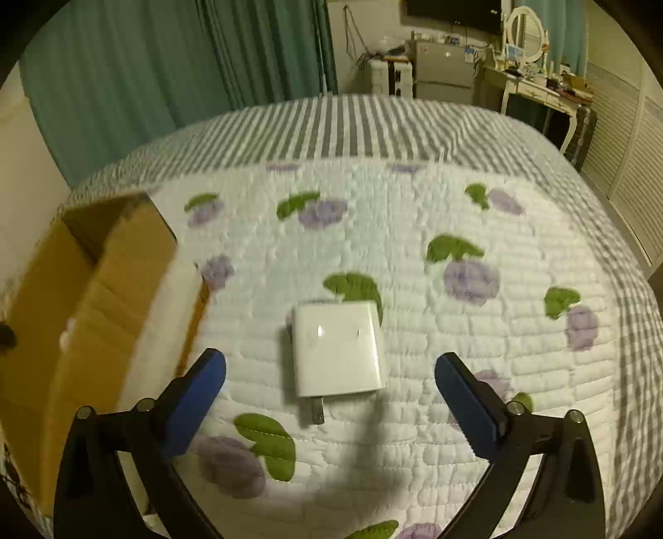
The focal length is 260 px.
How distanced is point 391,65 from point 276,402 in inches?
67.14

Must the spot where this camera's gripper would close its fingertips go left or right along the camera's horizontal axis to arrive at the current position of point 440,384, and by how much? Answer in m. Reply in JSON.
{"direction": "right", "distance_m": 0.048}

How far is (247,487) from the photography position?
110 mm

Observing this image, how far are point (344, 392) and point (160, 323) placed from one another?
0.397ft

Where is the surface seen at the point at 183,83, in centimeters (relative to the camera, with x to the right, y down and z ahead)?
(-93.3, -124.1, 105.4)

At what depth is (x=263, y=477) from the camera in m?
0.115

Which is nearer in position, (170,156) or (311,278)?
(311,278)

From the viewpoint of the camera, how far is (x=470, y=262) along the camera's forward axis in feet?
0.590

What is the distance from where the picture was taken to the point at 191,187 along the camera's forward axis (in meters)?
0.298

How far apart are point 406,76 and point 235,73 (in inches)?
53.23

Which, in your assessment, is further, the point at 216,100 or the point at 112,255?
the point at 216,100

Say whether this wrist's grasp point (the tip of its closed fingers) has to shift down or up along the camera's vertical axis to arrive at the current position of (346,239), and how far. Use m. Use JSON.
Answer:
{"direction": "up", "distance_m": 0.069}

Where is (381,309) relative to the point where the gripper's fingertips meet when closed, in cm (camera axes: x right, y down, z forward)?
(3.3, -1.6, 3.9)

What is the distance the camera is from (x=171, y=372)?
14.4cm

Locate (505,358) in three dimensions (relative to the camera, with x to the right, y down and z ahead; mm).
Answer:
(122, 55, 142)

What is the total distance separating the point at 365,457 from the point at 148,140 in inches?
59.94

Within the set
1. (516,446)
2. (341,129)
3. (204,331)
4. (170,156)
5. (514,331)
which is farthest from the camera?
(170,156)

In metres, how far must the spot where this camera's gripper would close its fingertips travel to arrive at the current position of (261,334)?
0.060

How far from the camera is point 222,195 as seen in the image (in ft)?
0.900

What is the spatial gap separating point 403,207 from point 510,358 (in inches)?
6.13

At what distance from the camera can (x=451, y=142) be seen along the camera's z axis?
302 mm

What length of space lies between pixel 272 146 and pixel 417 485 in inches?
15.76

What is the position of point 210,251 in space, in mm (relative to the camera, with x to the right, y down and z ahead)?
(-117, -27, 229)

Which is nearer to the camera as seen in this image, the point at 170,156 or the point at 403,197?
the point at 403,197

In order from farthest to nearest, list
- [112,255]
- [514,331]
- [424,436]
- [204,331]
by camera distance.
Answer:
[204,331], [514,331], [424,436], [112,255]

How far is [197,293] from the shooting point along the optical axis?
18.1 cm

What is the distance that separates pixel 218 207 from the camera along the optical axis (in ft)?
0.864
